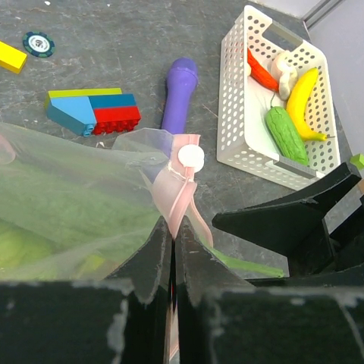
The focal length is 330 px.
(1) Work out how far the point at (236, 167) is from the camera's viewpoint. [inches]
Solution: Approximately 21.1 inches.
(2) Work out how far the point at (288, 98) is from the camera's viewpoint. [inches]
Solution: Approximately 25.7 inches.
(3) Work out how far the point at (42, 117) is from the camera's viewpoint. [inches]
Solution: Approximately 16.0 inches.
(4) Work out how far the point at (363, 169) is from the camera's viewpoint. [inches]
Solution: Approximately 29.7 inches.
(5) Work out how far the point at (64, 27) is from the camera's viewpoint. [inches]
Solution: Approximately 18.3 inches.
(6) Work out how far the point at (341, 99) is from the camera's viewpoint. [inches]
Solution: Approximately 31.6 inches.
